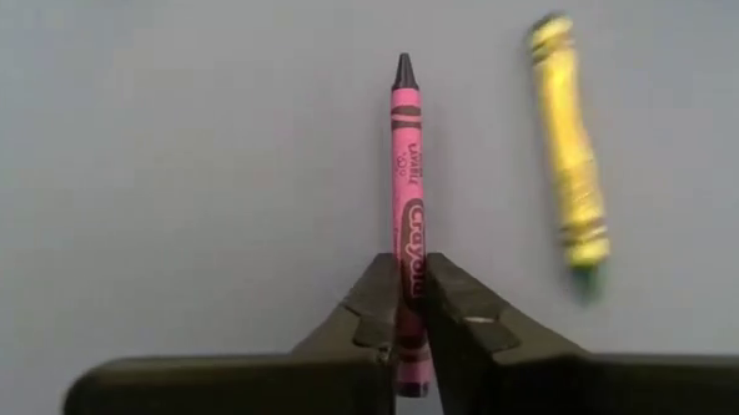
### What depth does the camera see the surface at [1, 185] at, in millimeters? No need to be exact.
113 mm.

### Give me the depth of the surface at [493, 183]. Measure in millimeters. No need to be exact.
125 mm.

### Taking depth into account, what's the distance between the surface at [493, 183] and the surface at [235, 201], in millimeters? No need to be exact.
78 mm.

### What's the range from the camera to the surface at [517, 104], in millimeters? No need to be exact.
132 mm.

